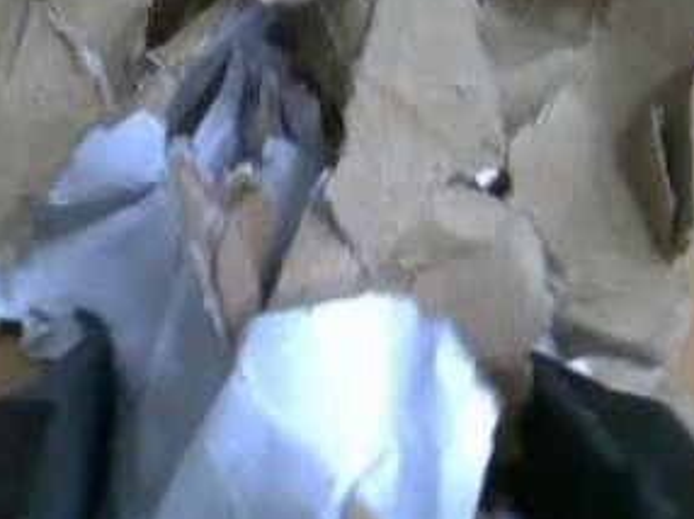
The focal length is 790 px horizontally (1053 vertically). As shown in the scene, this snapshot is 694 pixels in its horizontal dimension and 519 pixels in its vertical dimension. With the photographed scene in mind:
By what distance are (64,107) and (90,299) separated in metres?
0.025

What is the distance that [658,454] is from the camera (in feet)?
0.354

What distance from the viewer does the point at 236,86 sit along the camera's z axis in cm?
14.1

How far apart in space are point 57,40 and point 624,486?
10.3 centimetres

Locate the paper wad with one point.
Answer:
[345,277]

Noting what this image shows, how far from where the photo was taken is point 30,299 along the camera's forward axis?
13.6 cm

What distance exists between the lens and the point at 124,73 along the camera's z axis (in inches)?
5.41

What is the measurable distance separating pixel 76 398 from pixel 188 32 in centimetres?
5.7

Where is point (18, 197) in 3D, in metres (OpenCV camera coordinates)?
(-0.059, -0.009, 0.134)

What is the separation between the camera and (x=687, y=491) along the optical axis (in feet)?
0.337

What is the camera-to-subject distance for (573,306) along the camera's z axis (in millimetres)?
140

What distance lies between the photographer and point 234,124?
0.140 meters

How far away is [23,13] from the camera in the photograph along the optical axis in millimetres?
132

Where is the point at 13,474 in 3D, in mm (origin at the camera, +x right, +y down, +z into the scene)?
(-43, 21, 94)

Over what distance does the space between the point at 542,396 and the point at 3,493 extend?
78mm
